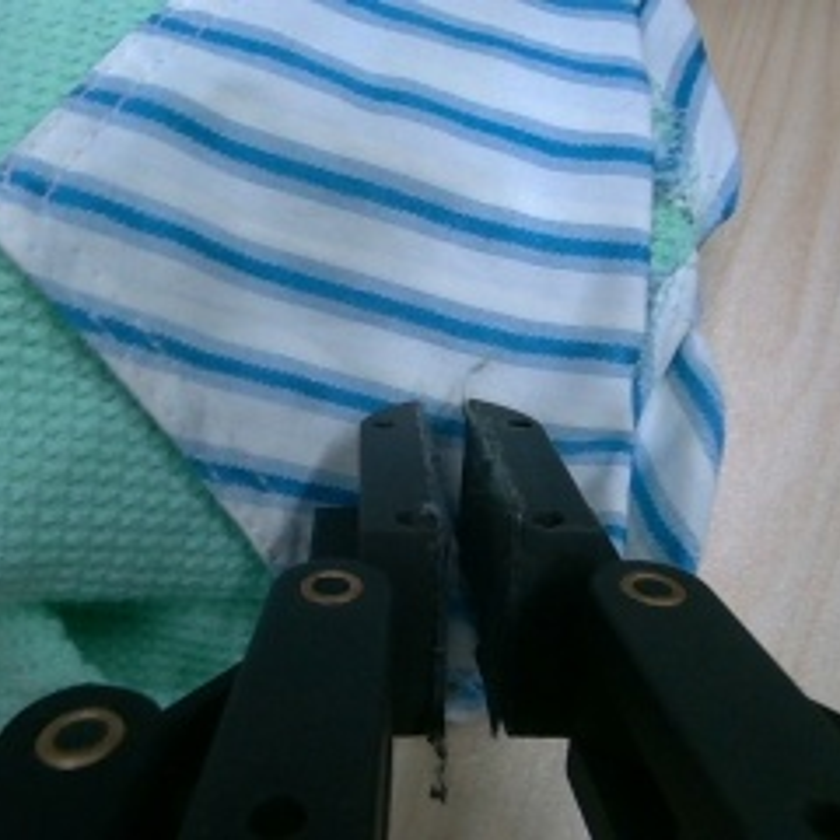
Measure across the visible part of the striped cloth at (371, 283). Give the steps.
Physical span ~ 8.4 cm
Edge pixels: (36, 283), (694, 283)
Span in the image = 694 - 36 = 658 px
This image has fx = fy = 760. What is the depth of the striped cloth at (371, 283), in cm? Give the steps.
Depth = focal length * physical span / span in the image = 760 * 8.4 / 658 = 9.7 cm
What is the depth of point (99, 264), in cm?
9.1
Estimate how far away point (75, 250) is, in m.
0.091
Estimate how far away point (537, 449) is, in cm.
8.6
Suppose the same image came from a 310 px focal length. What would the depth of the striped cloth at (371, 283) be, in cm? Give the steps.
Depth = focal length * physical span / span in the image = 310 * 8.4 / 658 = 4.0 cm
